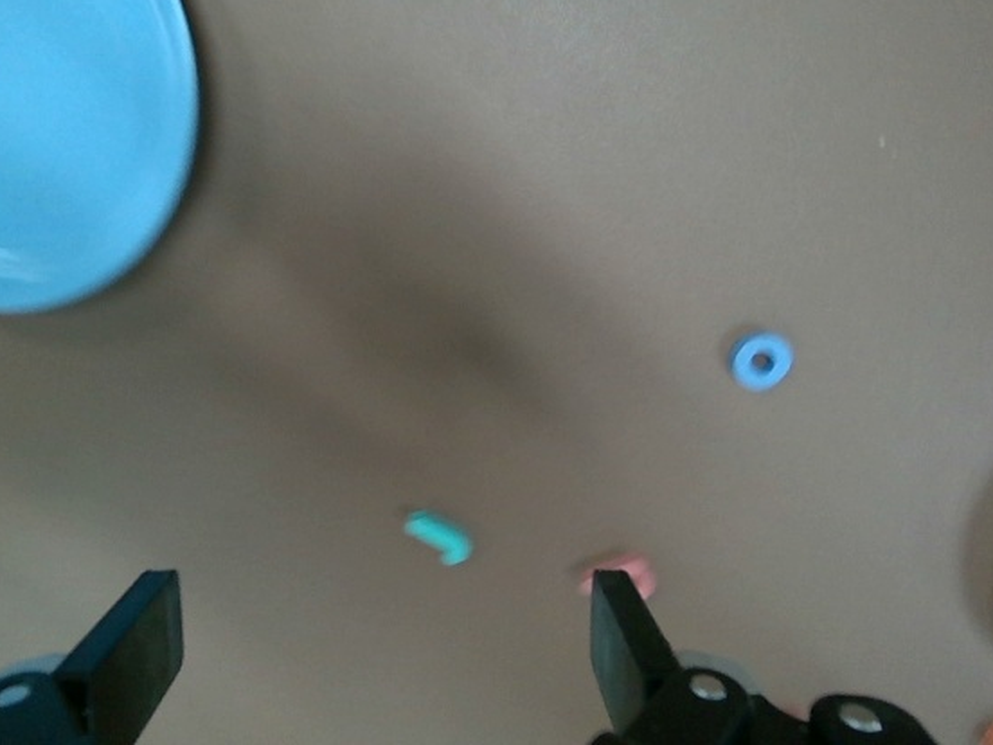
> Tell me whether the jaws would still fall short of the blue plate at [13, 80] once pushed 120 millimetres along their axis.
yep
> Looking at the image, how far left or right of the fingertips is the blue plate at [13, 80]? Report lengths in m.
left 0.169 metres
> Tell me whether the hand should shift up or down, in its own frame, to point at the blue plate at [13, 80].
up
